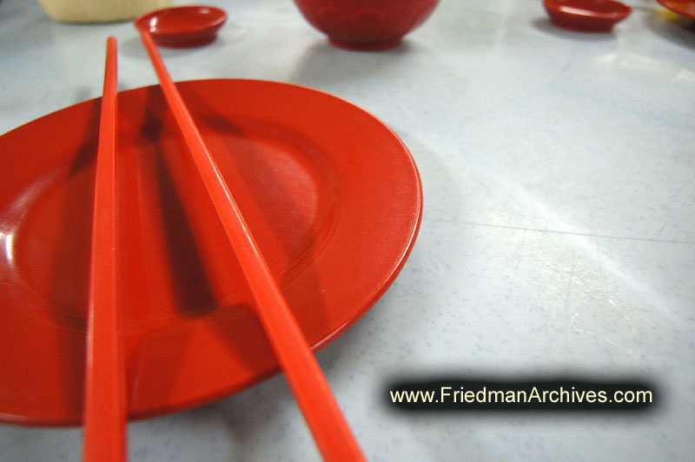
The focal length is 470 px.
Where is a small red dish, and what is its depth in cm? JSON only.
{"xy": [182, 25], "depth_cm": 38.9}
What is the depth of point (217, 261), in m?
0.175
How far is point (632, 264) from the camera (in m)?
0.196
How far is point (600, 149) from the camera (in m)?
0.254
